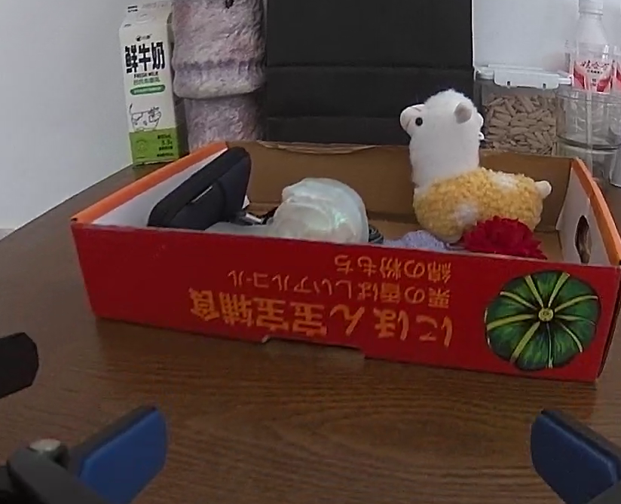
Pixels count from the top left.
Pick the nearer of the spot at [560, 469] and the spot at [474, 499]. the spot at [560, 469]
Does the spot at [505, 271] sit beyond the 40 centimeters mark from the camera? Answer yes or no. no
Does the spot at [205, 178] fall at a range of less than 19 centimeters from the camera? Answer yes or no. no
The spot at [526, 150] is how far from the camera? 63.8 centimeters
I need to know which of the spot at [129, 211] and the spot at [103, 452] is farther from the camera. the spot at [129, 211]
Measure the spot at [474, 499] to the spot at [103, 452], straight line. 17.0 centimeters
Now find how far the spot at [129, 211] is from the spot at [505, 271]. 26.4 centimeters
